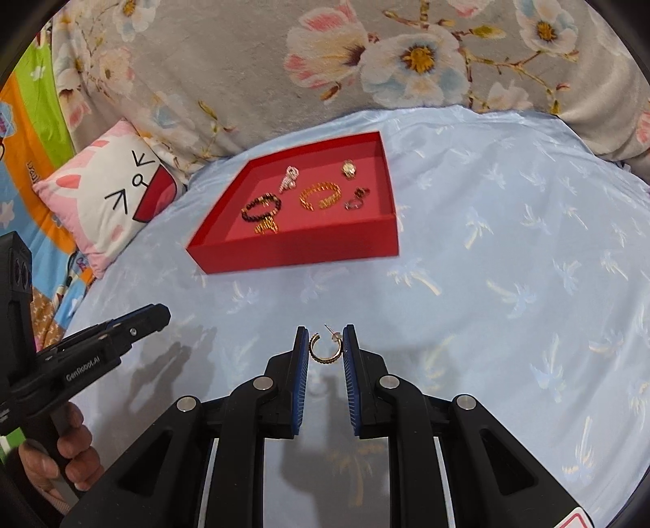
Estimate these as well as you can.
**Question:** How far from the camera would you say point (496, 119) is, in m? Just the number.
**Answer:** 0.352

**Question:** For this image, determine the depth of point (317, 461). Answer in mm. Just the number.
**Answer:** 137

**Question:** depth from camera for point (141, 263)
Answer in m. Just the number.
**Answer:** 0.393

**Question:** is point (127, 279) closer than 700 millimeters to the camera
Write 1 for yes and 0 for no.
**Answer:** 1

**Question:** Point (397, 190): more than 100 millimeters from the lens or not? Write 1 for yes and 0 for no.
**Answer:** 1

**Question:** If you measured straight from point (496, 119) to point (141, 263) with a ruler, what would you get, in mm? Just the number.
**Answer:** 766

